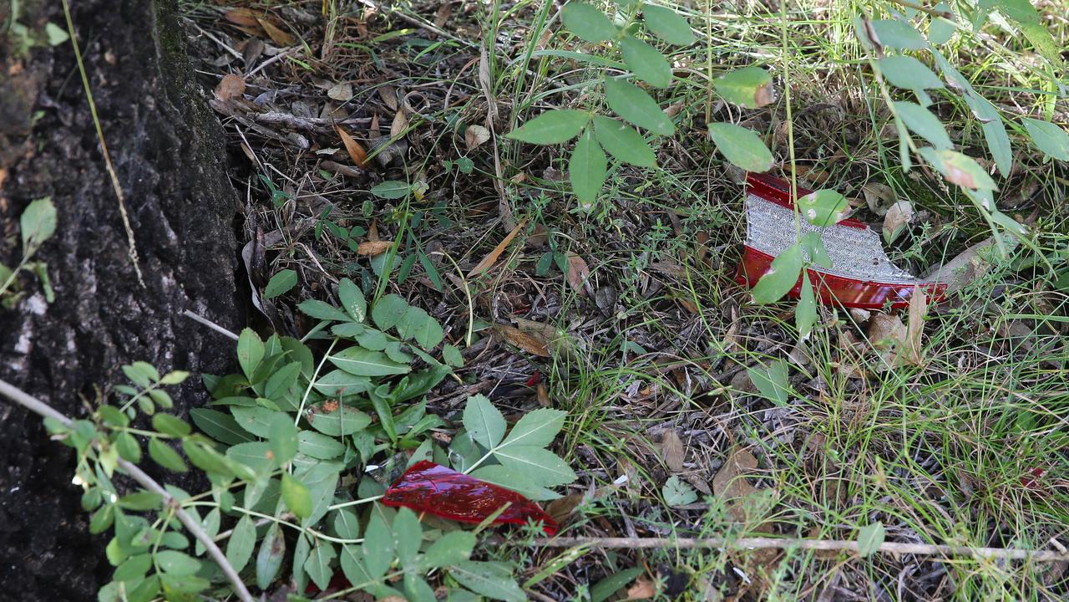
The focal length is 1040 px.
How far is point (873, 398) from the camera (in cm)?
66.9
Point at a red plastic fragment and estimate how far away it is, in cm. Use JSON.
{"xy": [819, 277], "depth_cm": 69.6}
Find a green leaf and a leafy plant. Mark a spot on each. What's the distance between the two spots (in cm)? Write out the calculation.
Green leaf: pixel (552, 126), depth ≈ 59.7 cm
Leafy plant: pixel (310, 464), depth ≈ 60.4 cm
Gap across the image ≈ 24.1 cm
Depth gap = 60.4 − 59.7 = 0.7 cm
Total distance = √(gap across the image² + depth gap²) = √(24.1² + 0.7²) = 24.1 cm
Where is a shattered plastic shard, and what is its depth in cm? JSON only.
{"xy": [840, 242], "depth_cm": 76.0}
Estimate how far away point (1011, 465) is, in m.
0.662
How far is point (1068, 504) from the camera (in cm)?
65.1
